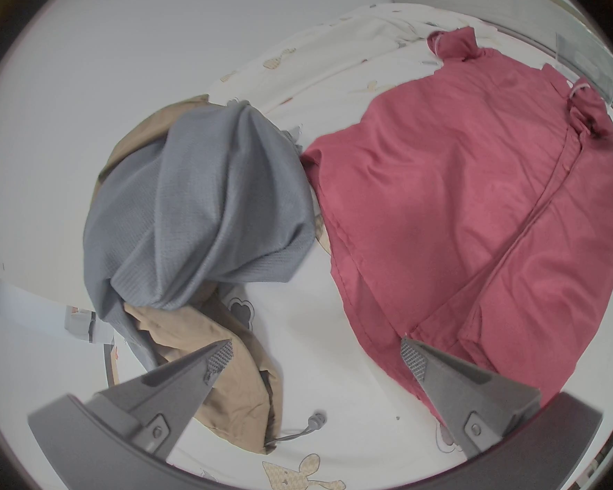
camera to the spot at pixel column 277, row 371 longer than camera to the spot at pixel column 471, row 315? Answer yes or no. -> Yes.
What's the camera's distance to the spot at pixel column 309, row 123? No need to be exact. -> 24 centimeters.
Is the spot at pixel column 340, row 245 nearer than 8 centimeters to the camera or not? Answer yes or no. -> No.
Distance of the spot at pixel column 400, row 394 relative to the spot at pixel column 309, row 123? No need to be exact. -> 33 centimeters.
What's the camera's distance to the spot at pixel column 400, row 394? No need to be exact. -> 9 centimeters.
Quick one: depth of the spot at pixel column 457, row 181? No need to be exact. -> 12 centimeters.
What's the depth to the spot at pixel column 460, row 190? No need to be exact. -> 12 centimeters.
